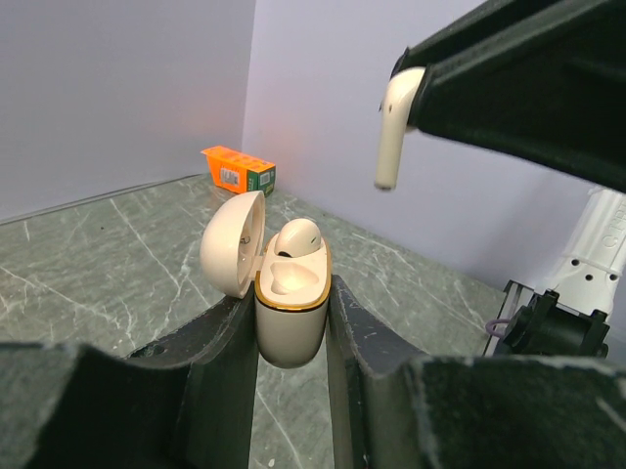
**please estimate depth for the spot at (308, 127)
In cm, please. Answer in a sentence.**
The camera sees the spot at (308, 127) at a depth of 87.5 cm.

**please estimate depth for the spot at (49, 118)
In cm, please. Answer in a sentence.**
The camera sees the spot at (49, 118) at a depth of 63.7 cm.

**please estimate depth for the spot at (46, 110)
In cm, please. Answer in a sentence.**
The camera sees the spot at (46, 110) at a depth of 62.8 cm.

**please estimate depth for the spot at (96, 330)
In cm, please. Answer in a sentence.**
The camera sees the spot at (96, 330) at a depth of 46.1 cm.

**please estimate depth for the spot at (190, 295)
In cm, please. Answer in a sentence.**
The camera sees the spot at (190, 295) at a depth of 54.6 cm.

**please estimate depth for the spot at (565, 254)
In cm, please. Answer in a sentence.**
The camera sees the spot at (565, 254) at a depth of 41.7 cm.

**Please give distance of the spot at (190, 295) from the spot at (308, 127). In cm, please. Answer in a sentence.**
The distance separating the spot at (190, 295) and the spot at (308, 127) is roughly 49.8 cm.

